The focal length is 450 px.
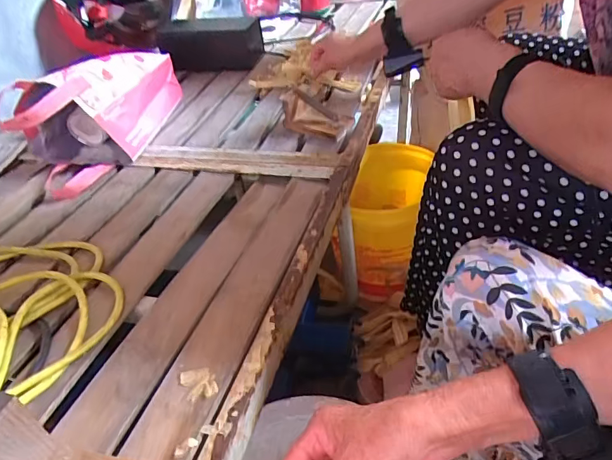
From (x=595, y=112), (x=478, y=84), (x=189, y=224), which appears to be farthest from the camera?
(x=189, y=224)

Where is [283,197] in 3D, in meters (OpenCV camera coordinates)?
(-0.031, -0.046, 0.635)

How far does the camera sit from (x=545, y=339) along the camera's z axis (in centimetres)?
31.8

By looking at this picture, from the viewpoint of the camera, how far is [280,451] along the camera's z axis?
1.757 feet

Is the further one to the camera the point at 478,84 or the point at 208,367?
the point at 478,84

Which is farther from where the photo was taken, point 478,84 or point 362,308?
point 362,308

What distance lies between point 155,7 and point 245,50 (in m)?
0.308

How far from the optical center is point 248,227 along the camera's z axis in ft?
1.958

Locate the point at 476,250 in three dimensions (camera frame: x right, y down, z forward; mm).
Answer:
(141, 17, 365)

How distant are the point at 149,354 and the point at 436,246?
1.170ft

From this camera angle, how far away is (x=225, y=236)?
57.7 centimetres

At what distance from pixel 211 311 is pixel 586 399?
33.9 centimetres

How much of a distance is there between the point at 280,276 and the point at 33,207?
0.443 meters

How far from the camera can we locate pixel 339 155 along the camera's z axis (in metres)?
0.692

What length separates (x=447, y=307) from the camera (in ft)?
1.234

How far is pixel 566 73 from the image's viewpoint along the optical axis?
0.375 m

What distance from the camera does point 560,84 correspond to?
0.370 metres

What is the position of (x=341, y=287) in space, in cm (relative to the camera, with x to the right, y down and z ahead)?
(7.0, 11.4, 88.1)

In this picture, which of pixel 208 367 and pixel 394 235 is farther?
pixel 394 235

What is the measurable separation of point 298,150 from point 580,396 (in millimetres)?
557

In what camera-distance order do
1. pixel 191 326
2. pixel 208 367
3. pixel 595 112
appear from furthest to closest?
pixel 191 326, pixel 208 367, pixel 595 112

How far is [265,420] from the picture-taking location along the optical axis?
0.506 m

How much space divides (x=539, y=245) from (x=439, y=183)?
141 millimetres
